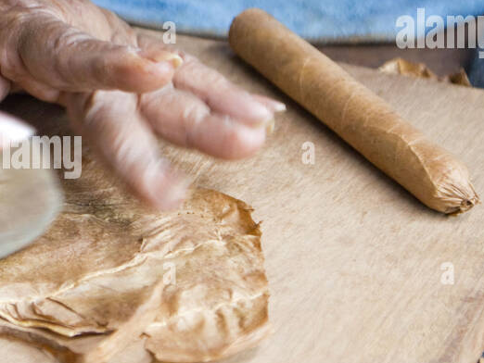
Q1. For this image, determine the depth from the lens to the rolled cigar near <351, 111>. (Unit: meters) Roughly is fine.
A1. The range from the camera to the rolled cigar near <351, 111> is 0.76m.

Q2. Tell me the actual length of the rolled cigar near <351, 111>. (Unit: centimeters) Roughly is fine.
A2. Measured along its longest side, the rolled cigar near <351, 111> is about 15cm.

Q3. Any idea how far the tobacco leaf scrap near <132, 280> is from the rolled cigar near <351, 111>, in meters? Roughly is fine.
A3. From the tobacco leaf scrap near <132, 280> to the rolled cigar near <351, 111> it is 0.15m.

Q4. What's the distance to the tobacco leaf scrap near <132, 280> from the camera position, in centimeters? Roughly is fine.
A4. Relative to the camera, the tobacco leaf scrap near <132, 280> sits at a depth of 69cm.

